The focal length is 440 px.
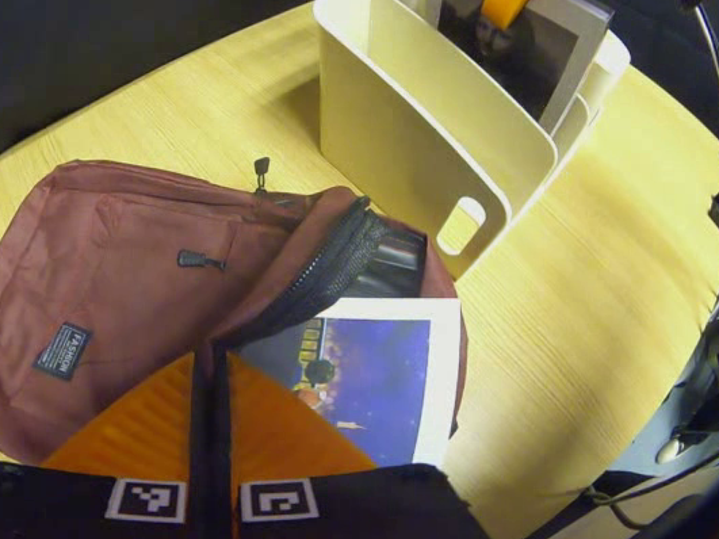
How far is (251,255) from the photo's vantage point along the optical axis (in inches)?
12.68

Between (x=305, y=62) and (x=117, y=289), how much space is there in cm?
42.1

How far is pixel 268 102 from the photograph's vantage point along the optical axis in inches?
18.88

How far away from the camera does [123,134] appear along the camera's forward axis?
0.427 m

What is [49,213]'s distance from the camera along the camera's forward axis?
27.1cm

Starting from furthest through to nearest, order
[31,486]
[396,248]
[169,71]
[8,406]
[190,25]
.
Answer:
1. [169,71]
2. [190,25]
3. [396,248]
4. [8,406]
5. [31,486]

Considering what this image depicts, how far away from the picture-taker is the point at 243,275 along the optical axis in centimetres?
31.8

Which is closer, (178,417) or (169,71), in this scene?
(178,417)

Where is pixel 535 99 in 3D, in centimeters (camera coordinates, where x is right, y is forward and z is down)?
(16.3, 32.5, -14.6)

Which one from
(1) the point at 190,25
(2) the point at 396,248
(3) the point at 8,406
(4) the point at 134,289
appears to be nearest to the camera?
(3) the point at 8,406

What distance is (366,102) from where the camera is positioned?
33.5 centimetres

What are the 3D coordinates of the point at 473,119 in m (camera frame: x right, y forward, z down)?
(0.113, 0.370, -0.144)

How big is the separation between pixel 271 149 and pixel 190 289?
226 mm

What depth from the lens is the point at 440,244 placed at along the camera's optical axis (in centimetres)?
39.7

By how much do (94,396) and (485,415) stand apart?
0.320 m

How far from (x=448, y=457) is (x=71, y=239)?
37.7cm

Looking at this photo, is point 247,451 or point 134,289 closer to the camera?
point 247,451

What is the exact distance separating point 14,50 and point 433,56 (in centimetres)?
40.4

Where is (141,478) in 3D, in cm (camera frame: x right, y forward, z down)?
(-3.9, 7.4, 5.3)

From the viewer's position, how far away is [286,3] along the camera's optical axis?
0.492 metres

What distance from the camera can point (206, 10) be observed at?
1.324 ft

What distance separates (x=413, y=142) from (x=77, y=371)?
0.320m

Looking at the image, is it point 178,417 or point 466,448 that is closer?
point 178,417
